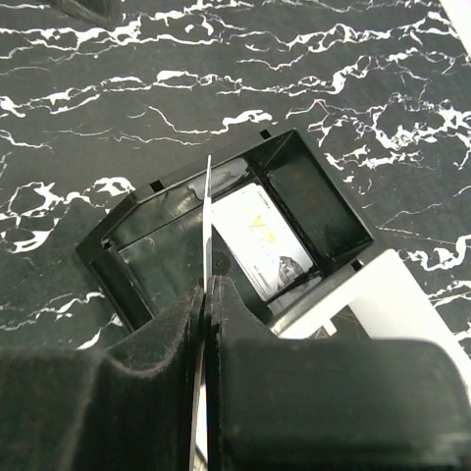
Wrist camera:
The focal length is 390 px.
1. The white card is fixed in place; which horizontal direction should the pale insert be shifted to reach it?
left
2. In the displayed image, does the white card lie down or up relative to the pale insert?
up
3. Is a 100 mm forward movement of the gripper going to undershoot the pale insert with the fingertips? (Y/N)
N
